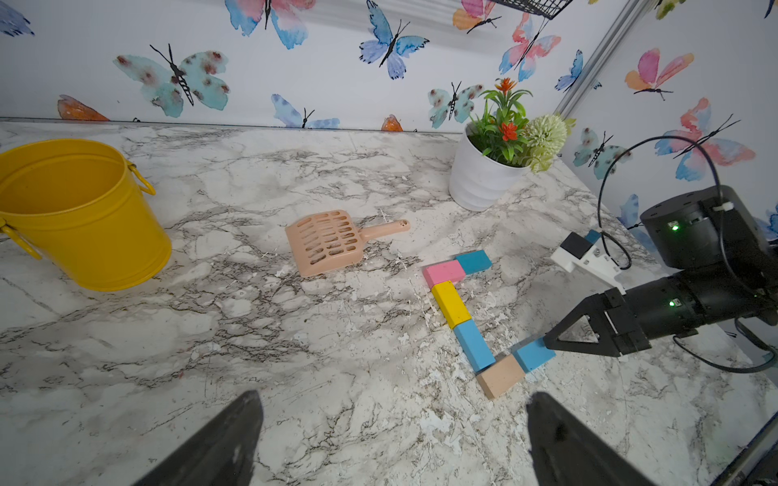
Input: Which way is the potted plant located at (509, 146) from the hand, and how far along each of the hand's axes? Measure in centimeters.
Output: Right by 18.4 centimetres, up by 2.8 centimetres and forward by 39.0 centimetres
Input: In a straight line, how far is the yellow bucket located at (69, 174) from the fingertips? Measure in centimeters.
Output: 39.0 centimetres
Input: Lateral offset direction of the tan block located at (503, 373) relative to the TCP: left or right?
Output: Right
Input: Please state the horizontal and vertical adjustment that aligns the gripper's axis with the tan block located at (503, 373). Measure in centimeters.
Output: Right by 13.6 centimetres and down by 19.1 centimetres
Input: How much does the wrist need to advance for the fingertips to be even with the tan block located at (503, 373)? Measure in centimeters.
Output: 17.0 centimetres
